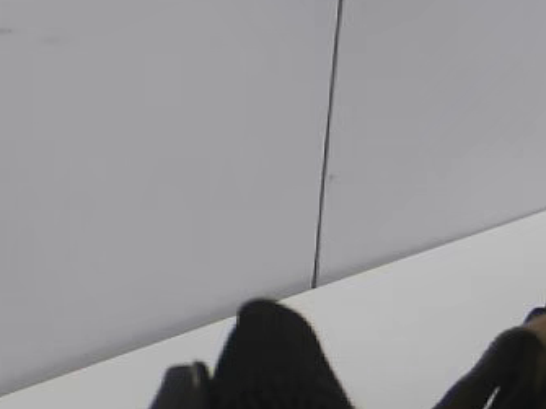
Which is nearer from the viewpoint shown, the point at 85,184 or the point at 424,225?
the point at 85,184

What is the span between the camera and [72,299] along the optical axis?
51.8cm

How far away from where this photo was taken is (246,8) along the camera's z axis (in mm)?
511

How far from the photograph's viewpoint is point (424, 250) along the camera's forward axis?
2.322 ft

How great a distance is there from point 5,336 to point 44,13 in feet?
0.675

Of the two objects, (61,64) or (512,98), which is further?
(512,98)

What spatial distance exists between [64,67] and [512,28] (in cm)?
38.1

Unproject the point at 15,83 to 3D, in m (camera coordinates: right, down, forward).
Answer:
(-0.144, -0.068, 0.440)

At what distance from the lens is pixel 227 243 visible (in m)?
0.577

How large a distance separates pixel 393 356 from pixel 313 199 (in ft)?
0.430

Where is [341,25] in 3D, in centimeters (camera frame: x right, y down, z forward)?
(4.7, -12.4, 56.0)

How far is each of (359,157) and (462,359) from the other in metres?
0.167

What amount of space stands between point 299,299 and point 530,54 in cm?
28.5

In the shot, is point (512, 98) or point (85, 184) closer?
point (85, 184)

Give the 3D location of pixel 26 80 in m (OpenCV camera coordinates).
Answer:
(-0.138, -0.070, 0.443)

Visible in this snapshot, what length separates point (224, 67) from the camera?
1.699 feet

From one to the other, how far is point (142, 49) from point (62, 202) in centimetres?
10.6

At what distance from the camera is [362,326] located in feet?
1.933

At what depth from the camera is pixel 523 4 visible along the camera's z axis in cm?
66.0

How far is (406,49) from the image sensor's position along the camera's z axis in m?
0.605

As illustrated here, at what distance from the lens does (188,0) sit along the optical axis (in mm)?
483
